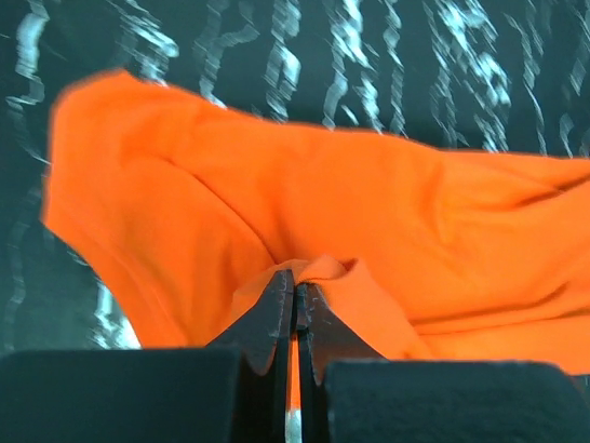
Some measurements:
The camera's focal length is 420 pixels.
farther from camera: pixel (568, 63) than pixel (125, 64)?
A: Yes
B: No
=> A
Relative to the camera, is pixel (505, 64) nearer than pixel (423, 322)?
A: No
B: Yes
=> A
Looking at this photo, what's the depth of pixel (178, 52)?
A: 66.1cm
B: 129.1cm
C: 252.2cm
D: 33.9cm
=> D
